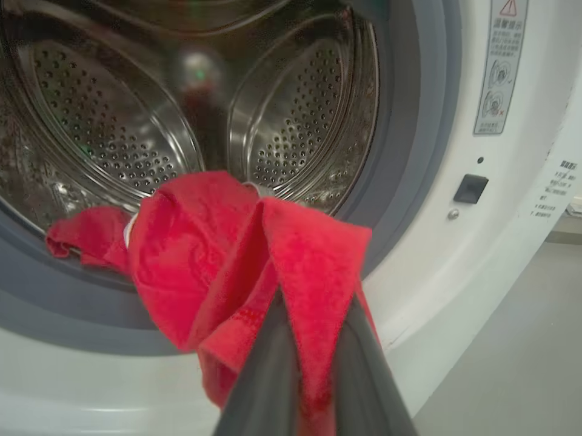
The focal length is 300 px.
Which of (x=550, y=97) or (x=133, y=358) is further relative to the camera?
(x=133, y=358)

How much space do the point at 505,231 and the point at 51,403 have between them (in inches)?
15.72

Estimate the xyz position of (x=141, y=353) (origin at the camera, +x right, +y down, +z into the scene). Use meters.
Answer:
(-0.122, 0.111, 0.245)

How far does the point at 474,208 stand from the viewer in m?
0.219

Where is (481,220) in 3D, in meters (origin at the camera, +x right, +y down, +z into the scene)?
(0.153, 0.002, 0.225)

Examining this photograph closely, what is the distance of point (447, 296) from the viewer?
26.3cm

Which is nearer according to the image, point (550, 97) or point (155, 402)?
point (550, 97)

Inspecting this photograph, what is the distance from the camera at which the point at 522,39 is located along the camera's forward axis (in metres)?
0.158

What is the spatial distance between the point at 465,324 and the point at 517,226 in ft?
0.343

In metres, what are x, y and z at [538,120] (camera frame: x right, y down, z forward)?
(0.167, -0.067, 0.186)

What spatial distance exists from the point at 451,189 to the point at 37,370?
0.333 meters

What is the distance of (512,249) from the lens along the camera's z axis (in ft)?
0.784

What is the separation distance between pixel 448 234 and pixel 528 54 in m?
0.129

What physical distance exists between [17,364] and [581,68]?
0.431 meters

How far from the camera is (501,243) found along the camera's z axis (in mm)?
239

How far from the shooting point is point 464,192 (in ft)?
0.677

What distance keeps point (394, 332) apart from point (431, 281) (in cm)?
6.5

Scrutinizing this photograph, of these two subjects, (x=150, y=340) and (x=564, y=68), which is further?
(x=150, y=340)

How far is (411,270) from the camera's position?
0.797 feet

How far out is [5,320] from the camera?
199 mm

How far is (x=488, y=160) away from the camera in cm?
19.9
